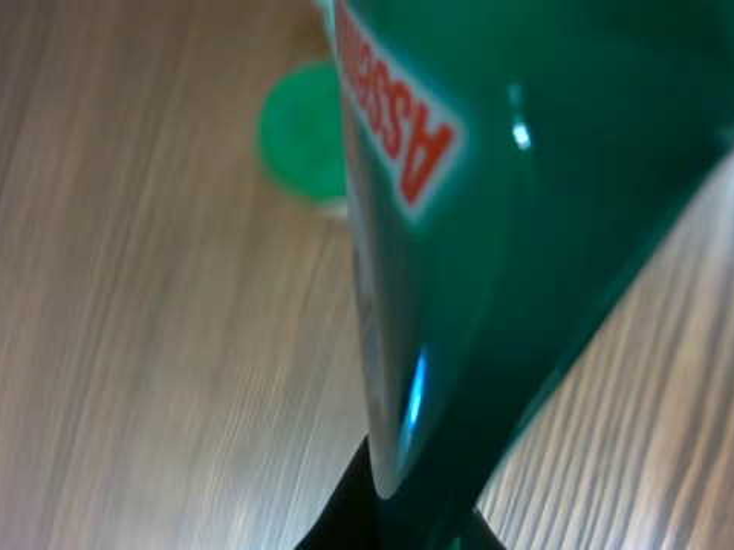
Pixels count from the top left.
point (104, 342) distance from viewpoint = 38.1 cm
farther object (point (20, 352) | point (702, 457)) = Point (20, 352)
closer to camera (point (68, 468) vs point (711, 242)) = Point (711, 242)
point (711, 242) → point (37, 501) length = 50.1 cm
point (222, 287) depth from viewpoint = 35.6 cm
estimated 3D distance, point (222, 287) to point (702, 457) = 32.1 cm
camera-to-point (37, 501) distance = 39.2 cm
